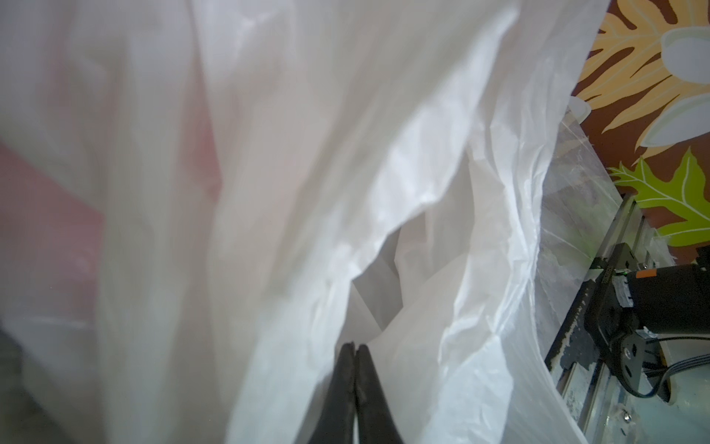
Q: Say the depth of the surface at <371, 367>.
A: 7.9 centimeters
Q: What's the depth of the surface at <590, 156> in this frame?
A: 43.2 centimeters
Q: In three-dimensional space, how far apart are the surface at <590, 156> and the surface at <568, 171>?
A: 12.9 centimeters
